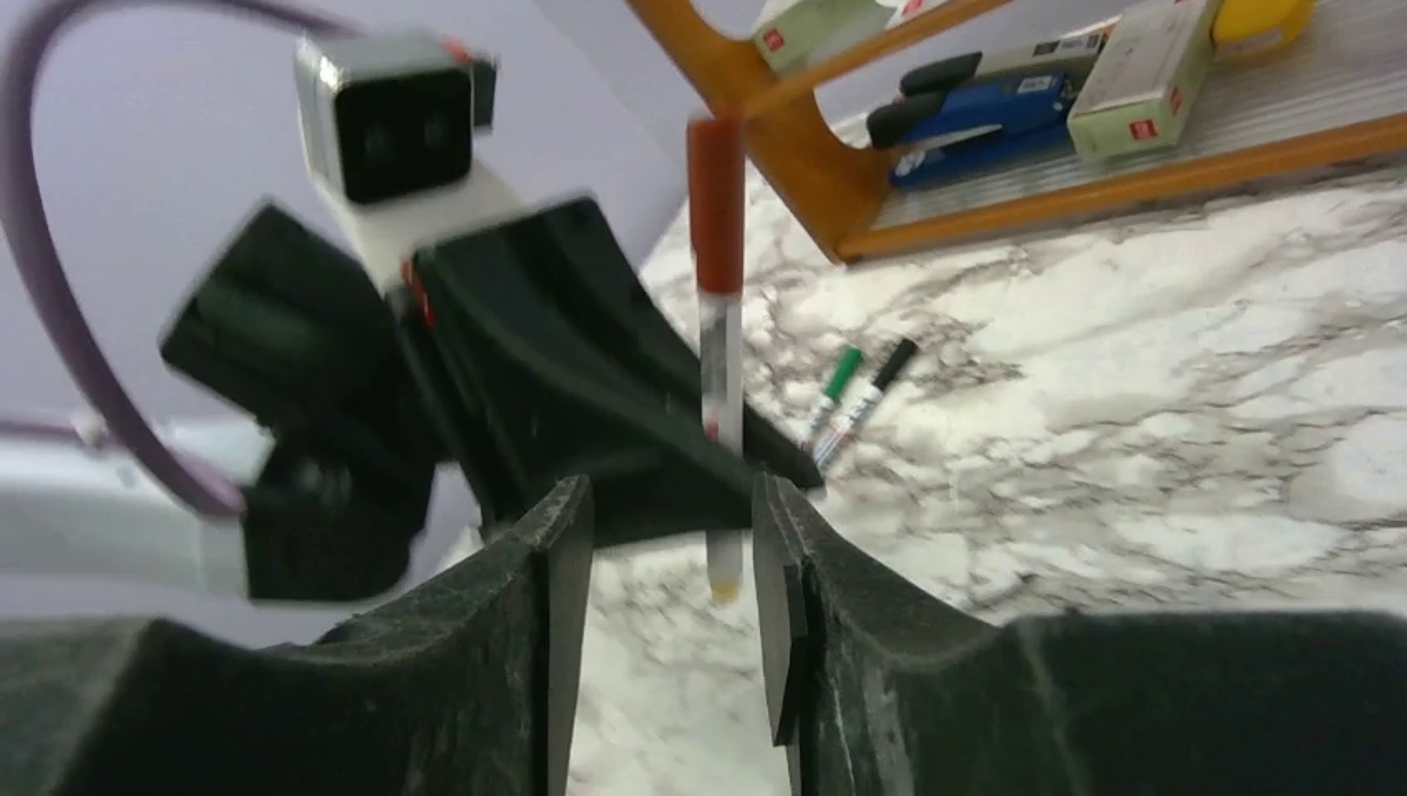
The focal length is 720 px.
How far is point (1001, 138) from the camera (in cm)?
50.9
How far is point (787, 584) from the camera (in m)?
0.096
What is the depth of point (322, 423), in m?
0.265
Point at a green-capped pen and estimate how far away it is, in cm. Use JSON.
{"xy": [851, 357], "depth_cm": 49.6}
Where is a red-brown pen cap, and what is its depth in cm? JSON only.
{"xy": [715, 133], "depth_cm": 14.3}
